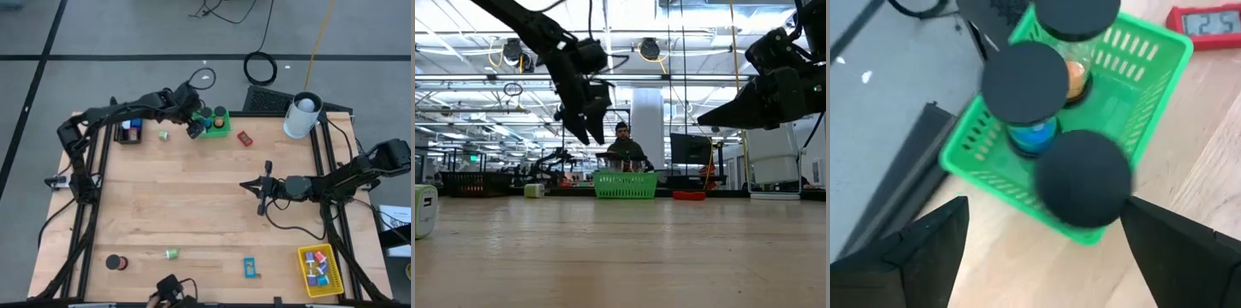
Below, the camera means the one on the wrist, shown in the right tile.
**Left of the end effector or right of it, where's the green bin at pixel (x=1144, y=63)?**
right

**How far must I push the gripper forward so the fingertips line up with the green bin at pixel (x=1144, y=63) in cm? Roughly is fine. Number only.**
12

**As seen by the hand camera, should the hand move up or down to line up on the green bin at pixel (x=1144, y=63)?**
up

